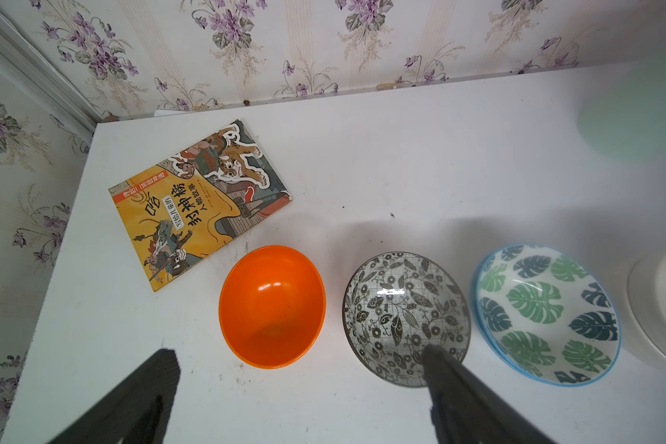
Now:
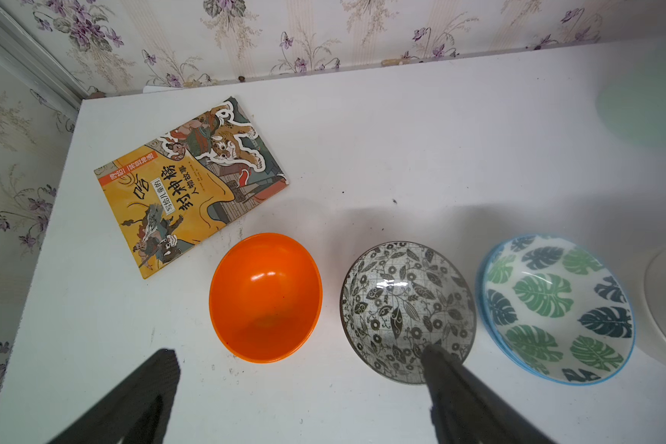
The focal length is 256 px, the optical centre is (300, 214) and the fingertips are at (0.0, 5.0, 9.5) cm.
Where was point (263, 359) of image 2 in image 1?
[270, 365]
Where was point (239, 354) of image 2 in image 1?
[247, 360]
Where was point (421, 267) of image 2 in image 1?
[418, 276]
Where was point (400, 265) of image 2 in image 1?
[398, 275]
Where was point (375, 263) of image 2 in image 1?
[375, 273]
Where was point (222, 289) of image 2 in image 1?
[230, 300]
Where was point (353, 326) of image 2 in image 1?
[355, 333]
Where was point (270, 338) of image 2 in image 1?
[277, 345]
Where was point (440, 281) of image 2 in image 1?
[437, 289]
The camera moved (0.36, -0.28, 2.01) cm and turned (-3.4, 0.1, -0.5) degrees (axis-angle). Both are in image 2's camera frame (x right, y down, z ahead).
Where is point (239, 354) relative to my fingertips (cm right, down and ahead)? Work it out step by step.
In image 1: (247, 360)
Lens distortion: small
Without the rotation = (247, 360) rotated by (3.4, -0.1, 0.5) degrees = (247, 340)
Parallax in y = 340 - 354 = -14 px
Pixels from centre = 340 - 214 = 126 px
Depth = (focal length * move down - pixels from centre * move ahead) / parallax = (256 * (-0.28) - 126 * 2.01) / (-14) = (-71.68 - 253.26) / (-14) = -324.94 / (-14) = 23.2 cm
Right of the camera: about -5.5 cm
Down from the camera: about 11.9 cm
From the fingertips = (right, down, depth) - fingertips = (-5.5, 11.9, 23.2) - (0.0, 5.0, 9.5) = (-5.5, 6.9, 13.7) cm
Between the fingers? no
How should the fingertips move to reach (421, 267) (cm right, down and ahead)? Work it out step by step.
In image 1: (418, 276)
Lens distortion: small
Without the rotation = (418, 276) rotated by (3.4, -0.1, 0.5) degrees = (416, 261)
Parallax in y = 261 - 267 = -6 px, too small to triangulate
Depth by eye: about 26.8 cm
Right of the camera: about 12.7 cm
Down from the camera: about 5.2 cm
From the fingertips = (right, down, depth) - fingertips = (12.7, 5.2, 26.8) - (0.0, 5.0, 9.5) = (12.7, 0.2, 17.3) cm
Between the fingers? no
